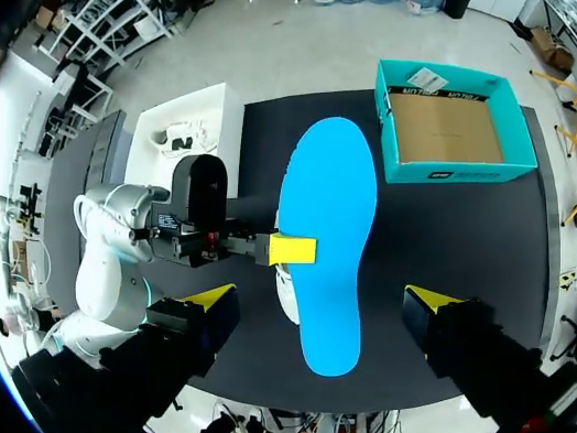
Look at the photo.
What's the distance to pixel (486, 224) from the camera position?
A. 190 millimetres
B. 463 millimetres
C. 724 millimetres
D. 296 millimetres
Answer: B
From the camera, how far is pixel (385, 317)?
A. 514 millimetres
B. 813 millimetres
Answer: A
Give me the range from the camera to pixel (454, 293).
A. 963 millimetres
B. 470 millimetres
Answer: B
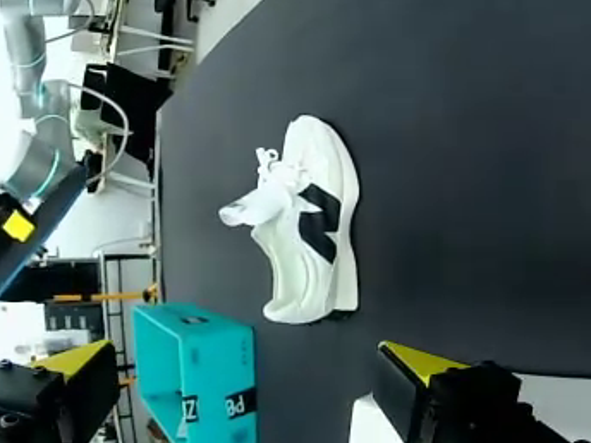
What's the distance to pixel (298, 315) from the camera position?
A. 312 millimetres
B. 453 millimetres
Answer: B
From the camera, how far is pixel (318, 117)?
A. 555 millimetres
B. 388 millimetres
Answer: A
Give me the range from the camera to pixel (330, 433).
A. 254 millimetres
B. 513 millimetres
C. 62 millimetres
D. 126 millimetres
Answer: B
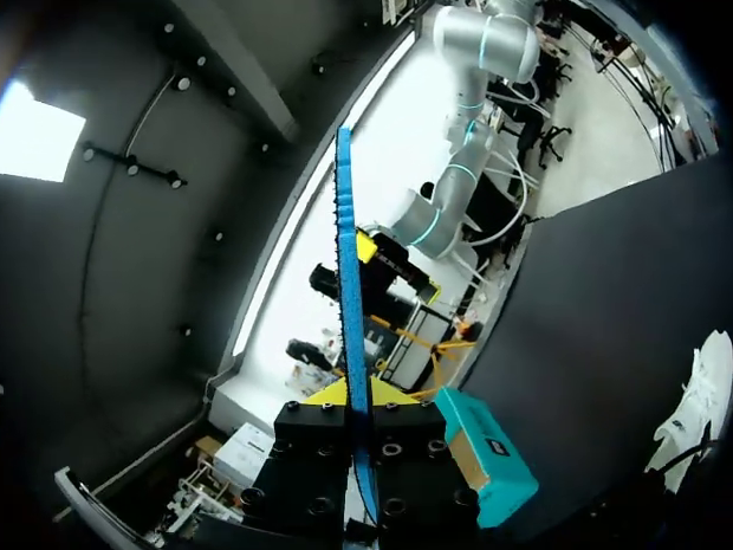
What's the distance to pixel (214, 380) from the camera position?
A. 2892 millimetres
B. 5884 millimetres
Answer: A
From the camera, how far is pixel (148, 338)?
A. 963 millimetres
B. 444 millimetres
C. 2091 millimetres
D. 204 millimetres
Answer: C
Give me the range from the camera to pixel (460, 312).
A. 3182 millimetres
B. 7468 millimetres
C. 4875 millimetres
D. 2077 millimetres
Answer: A
